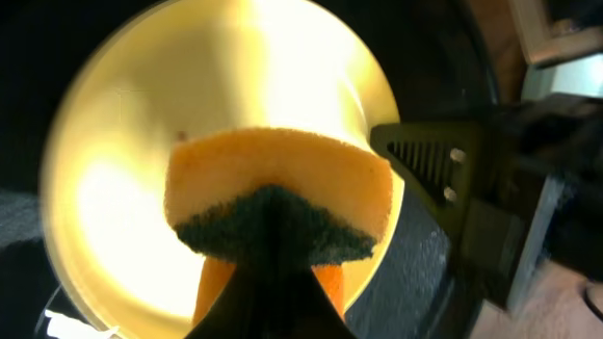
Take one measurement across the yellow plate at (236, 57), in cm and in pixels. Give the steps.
Actual size ~ 19.6 cm
Edge pixels: (58, 276), (323, 9)
Size in the image = sqrt((323 - 58)**2 + (276 - 9)**2) = 376 px
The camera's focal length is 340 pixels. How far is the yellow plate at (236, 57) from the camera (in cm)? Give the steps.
Distance from the camera = focal length * actual size / size in the image = 340 * 19.6 / 376 = 17.7 cm
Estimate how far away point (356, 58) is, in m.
0.208
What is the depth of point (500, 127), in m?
0.135
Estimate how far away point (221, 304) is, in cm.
6.5
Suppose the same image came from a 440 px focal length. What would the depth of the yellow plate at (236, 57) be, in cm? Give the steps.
Distance from the camera = focal length * actual size / size in the image = 440 * 19.6 / 376 = 22.9 cm
